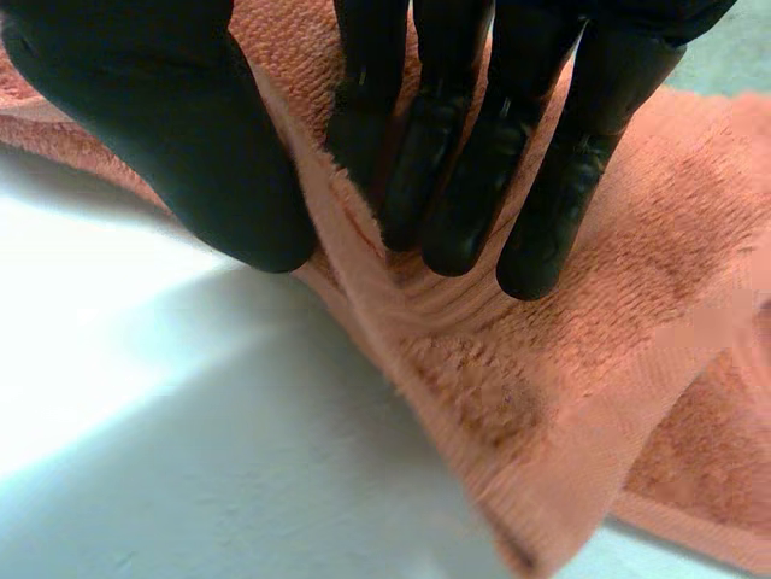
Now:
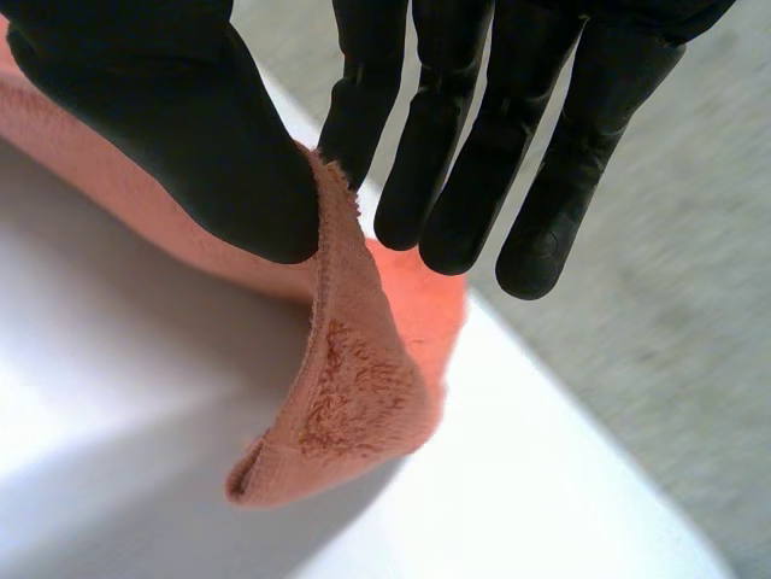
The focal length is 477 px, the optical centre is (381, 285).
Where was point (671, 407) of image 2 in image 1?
out of view
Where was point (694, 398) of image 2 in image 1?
out of view
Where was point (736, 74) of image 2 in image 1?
out of view
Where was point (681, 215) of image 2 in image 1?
out of view
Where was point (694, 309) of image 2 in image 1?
out of view
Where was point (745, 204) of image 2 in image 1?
out of view
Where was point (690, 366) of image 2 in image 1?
out of view
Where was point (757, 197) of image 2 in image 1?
out of view
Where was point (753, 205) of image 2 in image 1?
out of view
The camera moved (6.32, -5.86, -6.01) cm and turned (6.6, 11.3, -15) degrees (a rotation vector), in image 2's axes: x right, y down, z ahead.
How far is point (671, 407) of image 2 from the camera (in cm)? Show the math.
Match in image 1: out of view, so can't triangulate
Depth ≈ 57.1 cm
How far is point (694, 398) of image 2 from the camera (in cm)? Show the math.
Match in image 1: out of view, so can't triangulate
Depth ≈ 55.9 cm
